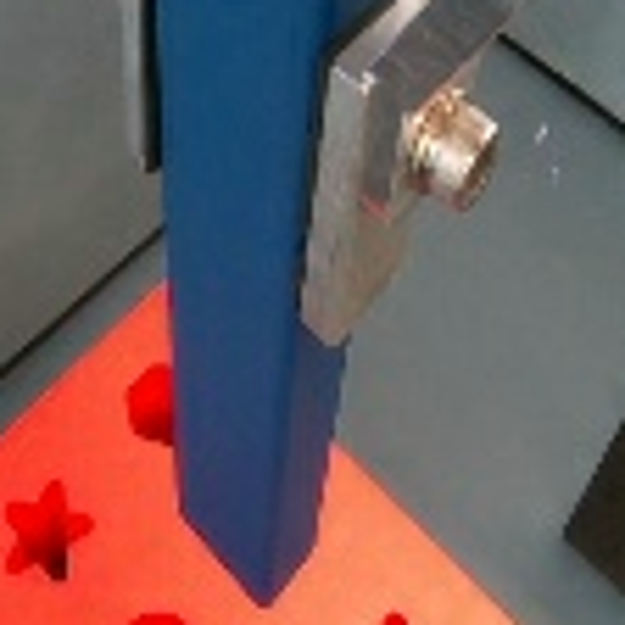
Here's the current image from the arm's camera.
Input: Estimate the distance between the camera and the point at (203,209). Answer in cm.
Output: The camera is separated from the point at (203,209) by 15.5 cm.
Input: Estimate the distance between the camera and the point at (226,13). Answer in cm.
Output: The camera is separated from the point at (226,13) by 12.8 cm.
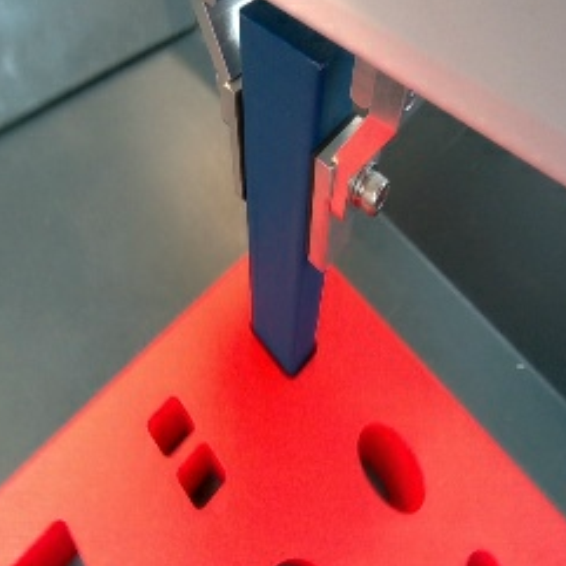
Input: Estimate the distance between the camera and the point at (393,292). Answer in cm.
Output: The camera is separated from the point at (393,292) by 28.8 cm.
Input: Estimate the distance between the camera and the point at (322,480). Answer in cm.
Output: The camera is separated from the point at (322,480) by 17.8 cm.
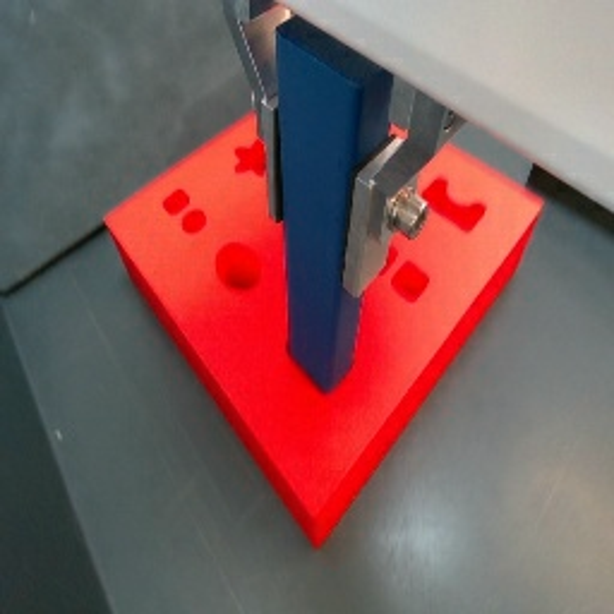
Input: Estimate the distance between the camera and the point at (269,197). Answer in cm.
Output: The camera is separated from the point at (269,197) by 15.3 cm.
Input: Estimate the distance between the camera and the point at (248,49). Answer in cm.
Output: The camera is separated from the point at (248,49) by 12.1 cm.
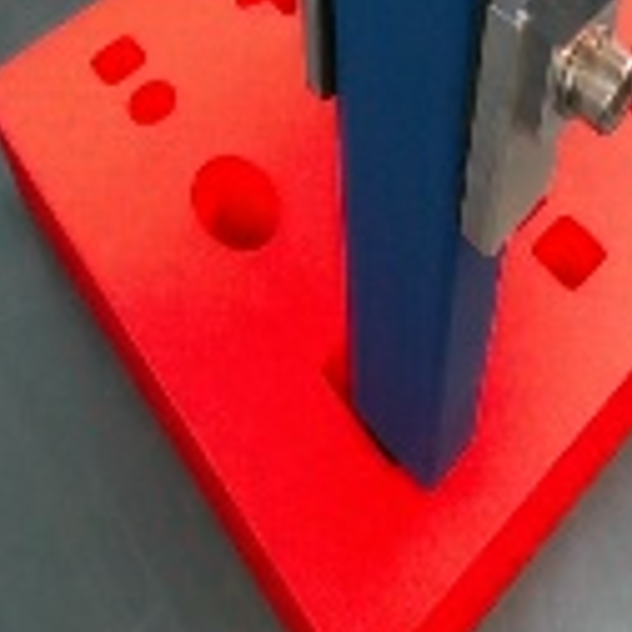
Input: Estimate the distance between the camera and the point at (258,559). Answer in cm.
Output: The camera is separated from the point at (258,559) by 23.1 cm.
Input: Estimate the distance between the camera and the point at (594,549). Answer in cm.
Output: The camera is separated from the point at (594,549) by 25.4 cm.
